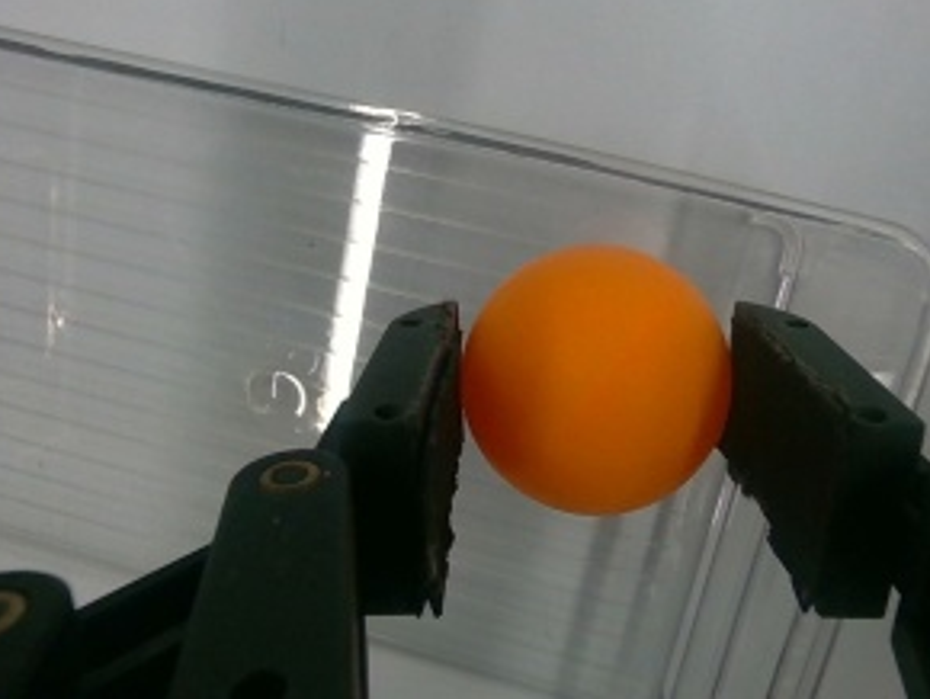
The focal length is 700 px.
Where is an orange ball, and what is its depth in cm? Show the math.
Position in the image: (594, 370)
Edges: (463, 381), (729, 381)
Span in the image = 729 − 463 = 266 px
True span ≈ 3.5 cm
Distance from the camera = focal length × true span / span in the image = 700 × 3.5 / 266 = 9.2 cm
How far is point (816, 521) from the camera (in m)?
0.071
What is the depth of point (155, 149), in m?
0.192
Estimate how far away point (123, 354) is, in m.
0.208
